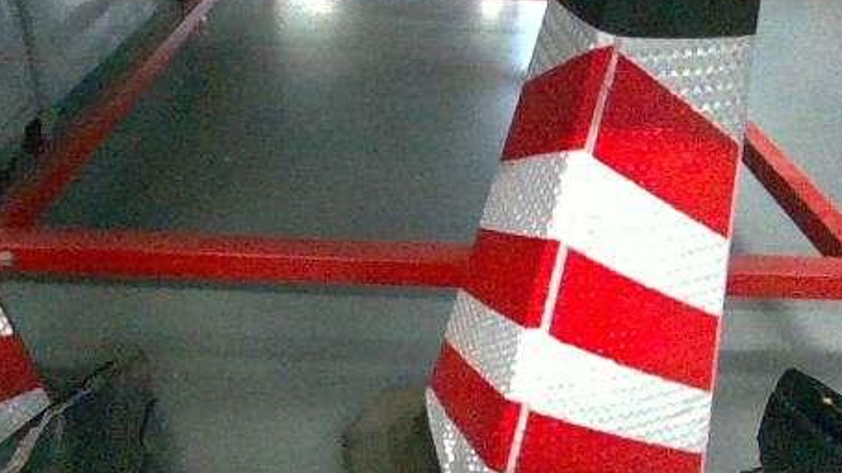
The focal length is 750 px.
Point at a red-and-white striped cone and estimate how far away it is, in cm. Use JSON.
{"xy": [570, 392], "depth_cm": 53.5}
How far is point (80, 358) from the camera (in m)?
0.91
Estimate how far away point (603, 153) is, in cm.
46.2
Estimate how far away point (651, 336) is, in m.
0.53
